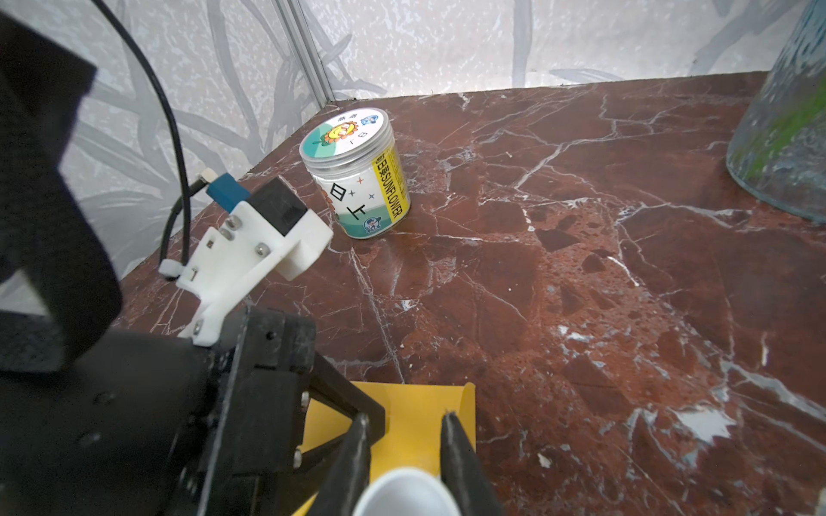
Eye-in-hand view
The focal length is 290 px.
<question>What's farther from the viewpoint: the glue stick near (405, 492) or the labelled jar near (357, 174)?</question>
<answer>Of the glue stick near (405, 492) and the labelled jar near (357, 174), the camera is farther from the labelled jar.</answer>
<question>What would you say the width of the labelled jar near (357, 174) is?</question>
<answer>A gripper closing on the labelled jar near (357, 174) needs an opening of about 7.2 cm.</answer>
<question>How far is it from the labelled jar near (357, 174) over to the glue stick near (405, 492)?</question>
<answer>The straight-line distance between the labelled jar near (357, 174) and the glue stick near (405, 492) is 21.4 cm.</answer>
